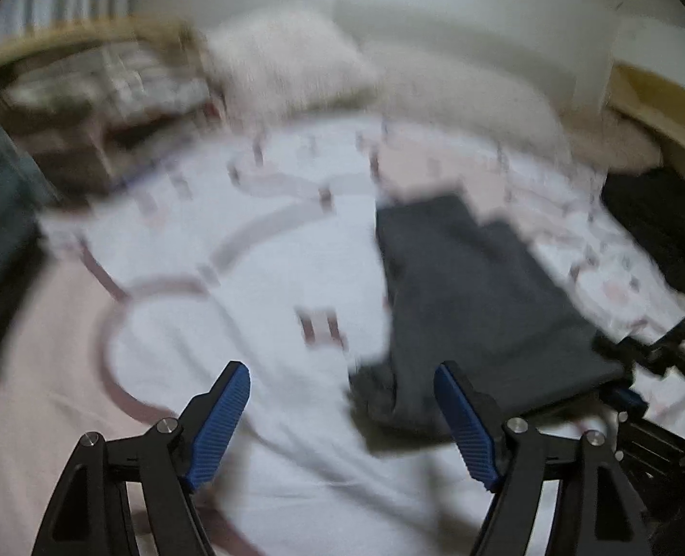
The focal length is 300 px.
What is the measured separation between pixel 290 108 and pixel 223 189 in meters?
0.315

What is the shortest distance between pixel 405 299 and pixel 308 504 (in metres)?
0.133

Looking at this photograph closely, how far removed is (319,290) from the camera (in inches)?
8.00

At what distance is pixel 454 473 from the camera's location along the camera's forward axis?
112 millimetres

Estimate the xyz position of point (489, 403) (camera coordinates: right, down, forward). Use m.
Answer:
(0.047, 0.040, 0.080)

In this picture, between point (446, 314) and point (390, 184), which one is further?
point (390, 184)

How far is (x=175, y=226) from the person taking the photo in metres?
0.250

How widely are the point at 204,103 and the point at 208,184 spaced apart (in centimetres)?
23.0

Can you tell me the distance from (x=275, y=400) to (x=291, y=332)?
4.6 centimetres

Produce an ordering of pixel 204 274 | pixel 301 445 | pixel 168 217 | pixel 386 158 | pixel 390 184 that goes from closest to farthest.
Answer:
1. pixel 301 445
2. pixel 204 274
3. pixel 168 217
4. pixel 390 184
5. pixel 386 158

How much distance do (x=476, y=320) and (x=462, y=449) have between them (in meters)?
0.114

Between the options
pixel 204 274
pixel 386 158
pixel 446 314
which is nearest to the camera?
pixel 446 314

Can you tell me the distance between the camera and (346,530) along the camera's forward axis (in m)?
0.091

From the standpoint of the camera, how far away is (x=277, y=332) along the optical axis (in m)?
0.172

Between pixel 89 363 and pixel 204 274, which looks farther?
pixel 204 274

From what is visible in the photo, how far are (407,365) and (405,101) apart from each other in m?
0.686

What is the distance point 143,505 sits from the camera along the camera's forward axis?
8.0 centimetres

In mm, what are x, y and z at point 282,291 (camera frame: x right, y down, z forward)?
(-41, 9, 199)

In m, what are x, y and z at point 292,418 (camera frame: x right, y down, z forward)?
(-0.024, 0.068, 0.131)

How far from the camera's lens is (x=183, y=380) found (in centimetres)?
13.7

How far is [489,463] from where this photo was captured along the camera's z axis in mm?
60

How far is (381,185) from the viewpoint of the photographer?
349 millimetres

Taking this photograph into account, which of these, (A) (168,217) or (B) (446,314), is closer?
(B) (446,314)
